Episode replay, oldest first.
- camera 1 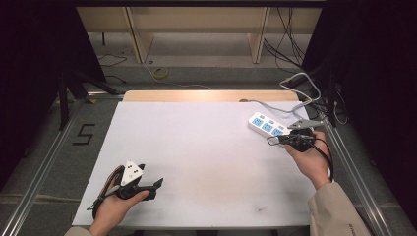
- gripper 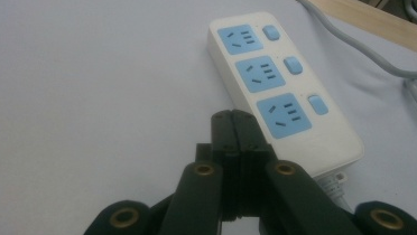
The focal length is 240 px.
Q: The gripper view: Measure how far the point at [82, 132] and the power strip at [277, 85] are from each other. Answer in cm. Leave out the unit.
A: 16.3
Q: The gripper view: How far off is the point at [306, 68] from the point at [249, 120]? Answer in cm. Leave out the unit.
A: 13.4
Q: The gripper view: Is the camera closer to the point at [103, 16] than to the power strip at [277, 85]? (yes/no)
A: No.
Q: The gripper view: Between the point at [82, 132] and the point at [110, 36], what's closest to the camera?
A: point at [82, 132]
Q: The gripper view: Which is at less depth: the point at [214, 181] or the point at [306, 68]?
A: point at [214, 181]
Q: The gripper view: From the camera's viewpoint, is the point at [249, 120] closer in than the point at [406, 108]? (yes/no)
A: Yes.
